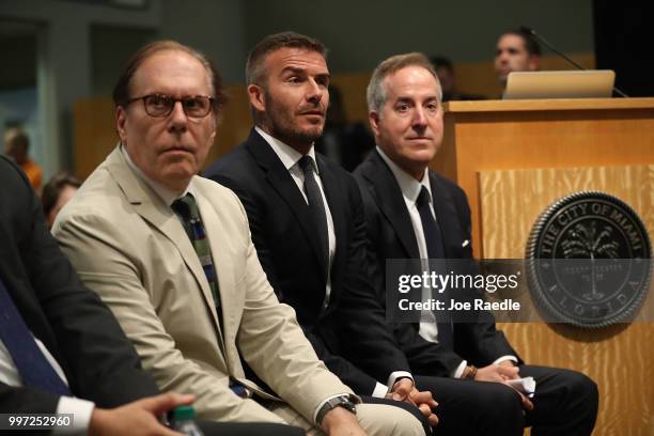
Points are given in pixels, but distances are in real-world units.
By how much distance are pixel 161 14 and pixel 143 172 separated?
27.4 ft

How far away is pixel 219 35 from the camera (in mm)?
10680

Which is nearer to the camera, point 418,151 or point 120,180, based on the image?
point 120,180

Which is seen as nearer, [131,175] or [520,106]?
[131,175]

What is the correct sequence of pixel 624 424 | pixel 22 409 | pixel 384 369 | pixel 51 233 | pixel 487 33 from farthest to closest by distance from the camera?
pixel 487 33, pixel 624 424, pixel 384 369, pixel 51 233, pixel 22 409

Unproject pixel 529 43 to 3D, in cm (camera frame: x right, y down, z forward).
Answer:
(117, -101, 590)

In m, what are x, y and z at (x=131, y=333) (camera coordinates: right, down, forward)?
(-0.41, 0.25, 2.18)

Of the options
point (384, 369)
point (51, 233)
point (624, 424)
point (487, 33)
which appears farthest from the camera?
point (487, 33)

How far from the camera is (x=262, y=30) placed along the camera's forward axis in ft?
34.9

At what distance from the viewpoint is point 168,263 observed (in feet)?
7.51

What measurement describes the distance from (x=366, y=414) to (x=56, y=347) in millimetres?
822

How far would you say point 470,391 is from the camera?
309 cm

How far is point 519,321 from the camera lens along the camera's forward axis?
11.9 ft

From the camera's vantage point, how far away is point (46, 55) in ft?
31.9

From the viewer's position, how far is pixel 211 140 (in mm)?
2520

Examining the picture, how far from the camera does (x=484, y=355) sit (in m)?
3.42

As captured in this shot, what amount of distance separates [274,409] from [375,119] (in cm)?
145

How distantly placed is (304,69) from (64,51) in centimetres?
716

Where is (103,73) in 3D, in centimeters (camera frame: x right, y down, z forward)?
(-233, -151, 1068)

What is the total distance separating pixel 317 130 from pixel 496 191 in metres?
0.82

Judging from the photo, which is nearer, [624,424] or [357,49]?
[624,424]

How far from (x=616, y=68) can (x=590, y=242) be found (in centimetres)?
201

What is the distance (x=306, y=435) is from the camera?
2.25m
